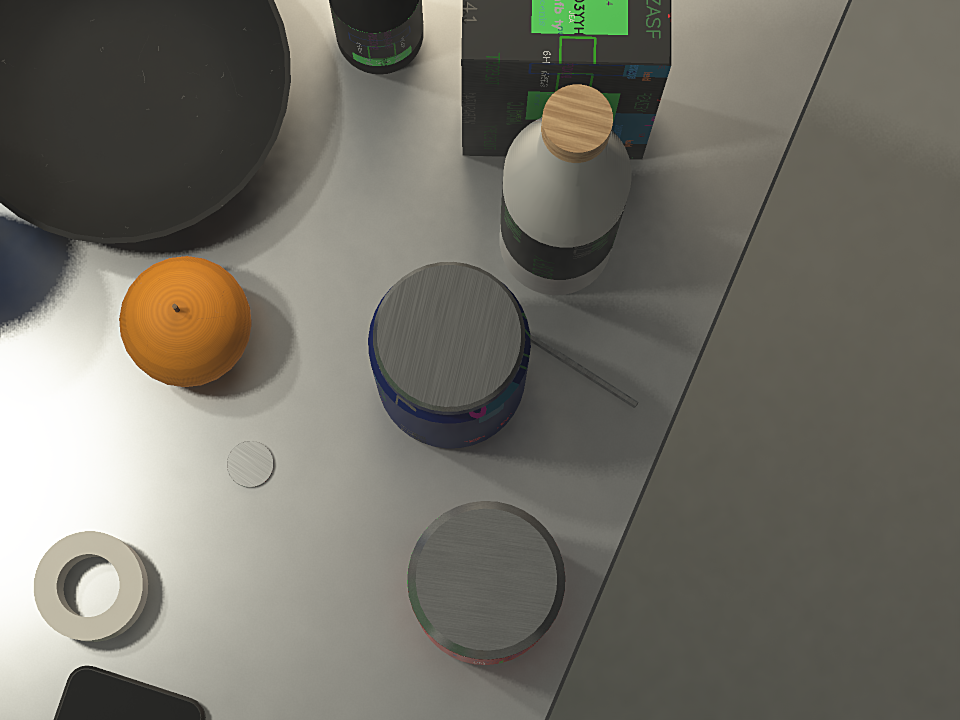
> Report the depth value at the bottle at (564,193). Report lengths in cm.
94.9
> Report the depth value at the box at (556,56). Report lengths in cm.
96.5
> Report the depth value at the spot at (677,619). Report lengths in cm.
186.7
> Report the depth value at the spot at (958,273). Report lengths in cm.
192.1
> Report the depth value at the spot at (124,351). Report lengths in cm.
110.9
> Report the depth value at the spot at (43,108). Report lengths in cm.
112.7
